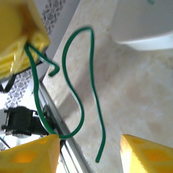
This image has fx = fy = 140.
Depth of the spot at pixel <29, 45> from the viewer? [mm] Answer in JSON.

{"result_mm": 85}

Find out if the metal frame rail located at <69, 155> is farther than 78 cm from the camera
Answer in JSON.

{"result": false}

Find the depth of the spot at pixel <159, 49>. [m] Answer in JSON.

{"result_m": 0.266}

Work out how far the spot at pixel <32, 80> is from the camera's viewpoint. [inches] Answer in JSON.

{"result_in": 28.5}

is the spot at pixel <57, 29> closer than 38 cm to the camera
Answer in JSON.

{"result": false}

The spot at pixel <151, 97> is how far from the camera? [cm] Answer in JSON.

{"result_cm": 25.2}

